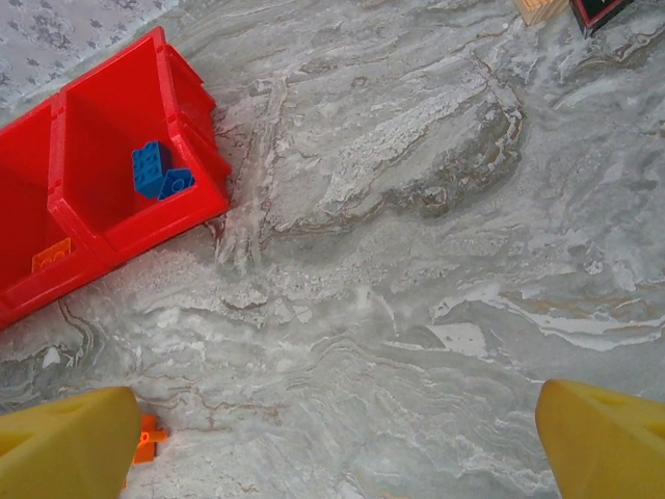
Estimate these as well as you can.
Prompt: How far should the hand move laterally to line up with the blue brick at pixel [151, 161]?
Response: 17.2cm to the left

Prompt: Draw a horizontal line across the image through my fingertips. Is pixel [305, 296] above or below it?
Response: above

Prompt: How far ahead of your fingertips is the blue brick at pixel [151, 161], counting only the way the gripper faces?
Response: ~31.0cm

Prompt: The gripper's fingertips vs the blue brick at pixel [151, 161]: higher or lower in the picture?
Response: lower

